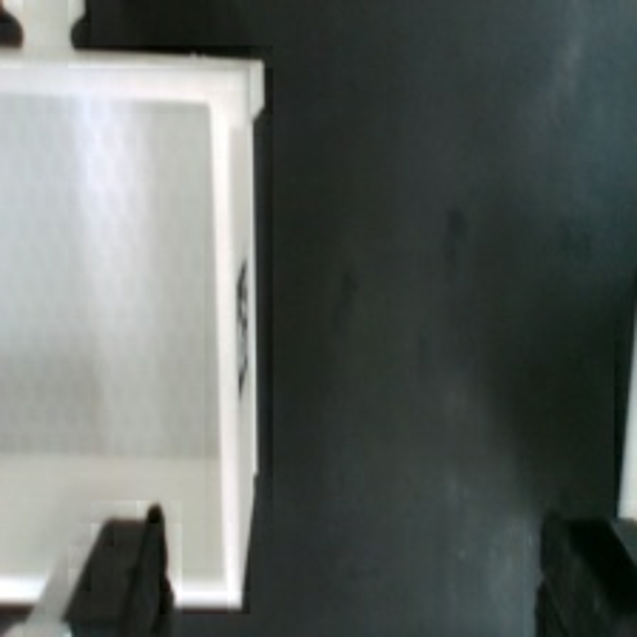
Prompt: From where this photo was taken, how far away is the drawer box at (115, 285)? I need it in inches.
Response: About 6.2in.

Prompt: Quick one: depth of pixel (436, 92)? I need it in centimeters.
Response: About 15.0cm.

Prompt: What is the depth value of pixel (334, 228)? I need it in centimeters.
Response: About 15.7cm.

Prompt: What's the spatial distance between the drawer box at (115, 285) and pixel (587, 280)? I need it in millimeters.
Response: About 168mm.

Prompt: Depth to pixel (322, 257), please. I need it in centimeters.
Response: About 15.9cm.

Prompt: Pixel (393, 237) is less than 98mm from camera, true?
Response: No.

